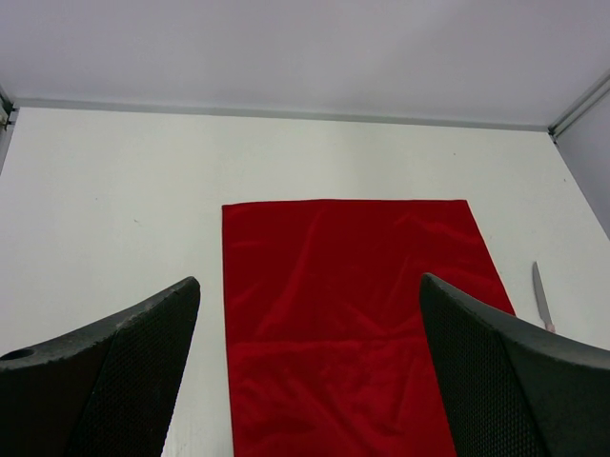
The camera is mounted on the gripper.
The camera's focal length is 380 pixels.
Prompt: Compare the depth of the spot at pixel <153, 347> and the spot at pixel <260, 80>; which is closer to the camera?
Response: The spot at pixel <153, 347> is nearer.

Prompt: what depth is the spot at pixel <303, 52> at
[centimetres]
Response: About 64.0cm.

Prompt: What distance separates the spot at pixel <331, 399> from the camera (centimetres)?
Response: Approximately 49.9cm.

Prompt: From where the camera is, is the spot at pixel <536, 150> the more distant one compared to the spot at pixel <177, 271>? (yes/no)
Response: Yes.

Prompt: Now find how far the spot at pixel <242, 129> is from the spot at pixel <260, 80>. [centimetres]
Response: They're about 9.5cm apart.

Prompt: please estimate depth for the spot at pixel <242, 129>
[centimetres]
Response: The camera is 69.0cm from the spot at pixel <242, 129>.

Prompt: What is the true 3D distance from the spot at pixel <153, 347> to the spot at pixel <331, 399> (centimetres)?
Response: Best guess: 44.6cm.

